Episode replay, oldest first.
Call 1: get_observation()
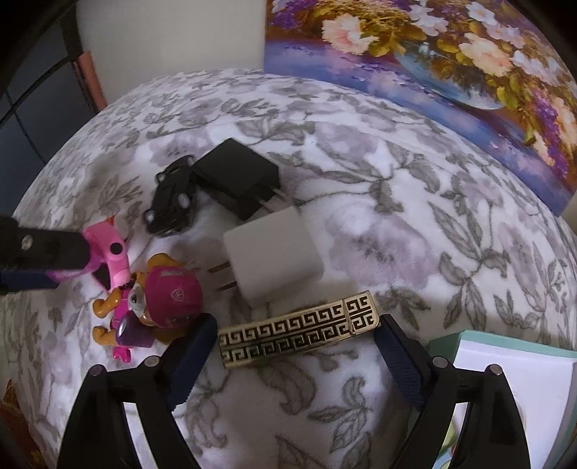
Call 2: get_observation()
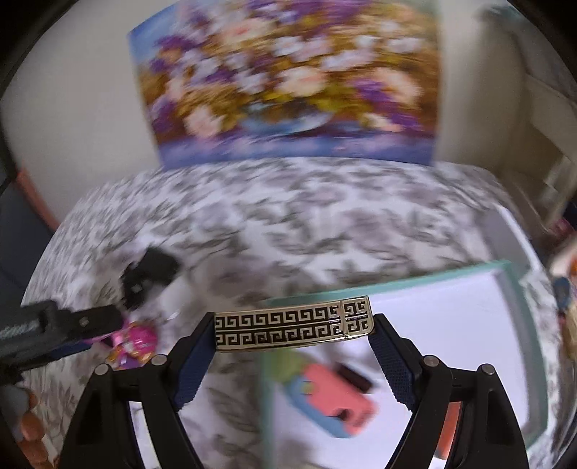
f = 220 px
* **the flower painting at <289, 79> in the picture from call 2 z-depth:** 28 centimetres
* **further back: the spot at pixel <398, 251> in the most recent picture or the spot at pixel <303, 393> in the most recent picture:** the spot at pixel <398, 251> in the most recent picture
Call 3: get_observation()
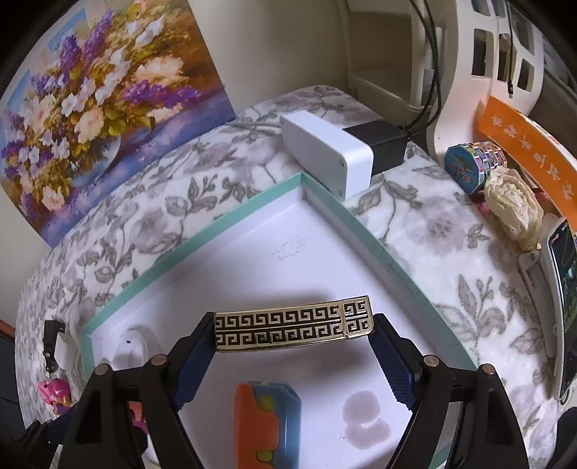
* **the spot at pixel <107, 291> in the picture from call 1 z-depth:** 11 centimetres
